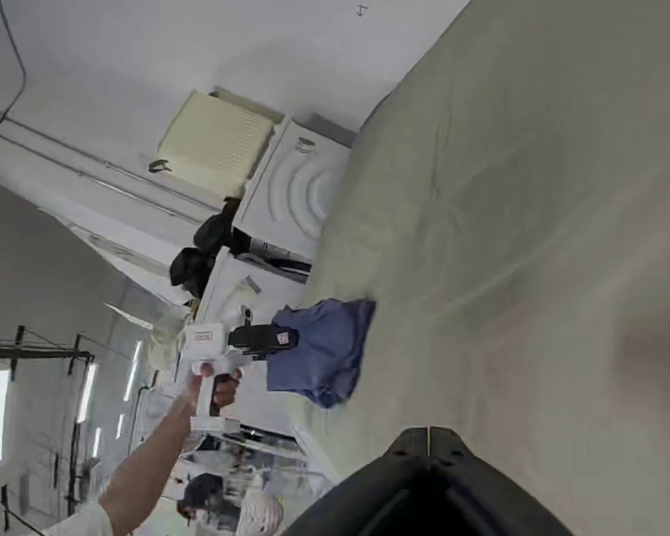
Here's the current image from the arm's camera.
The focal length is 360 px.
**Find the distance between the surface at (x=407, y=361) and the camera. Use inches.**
Approx. 13.9 in

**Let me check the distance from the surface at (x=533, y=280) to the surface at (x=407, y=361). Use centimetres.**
Approx. 17.5 cm

